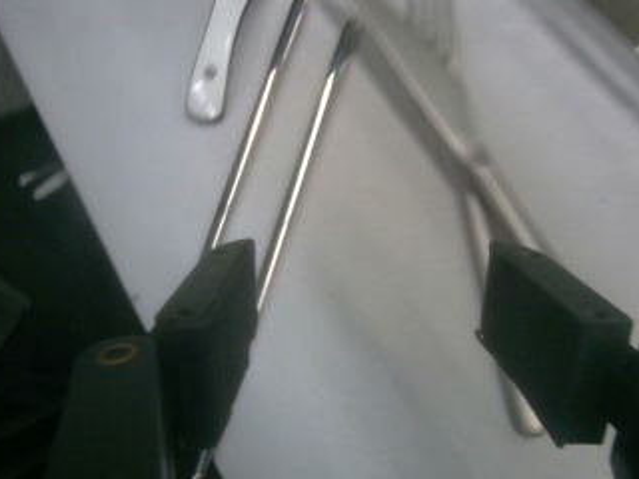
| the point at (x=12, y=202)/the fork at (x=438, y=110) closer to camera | fork at (x=438, y=110) |
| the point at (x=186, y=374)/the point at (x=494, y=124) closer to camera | point at (x=186, y=374) |
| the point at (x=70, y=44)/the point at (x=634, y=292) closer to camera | point at (x=634, y=292) |
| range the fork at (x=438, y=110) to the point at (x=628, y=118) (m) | 0.091 |
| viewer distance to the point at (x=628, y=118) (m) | 0.192 |
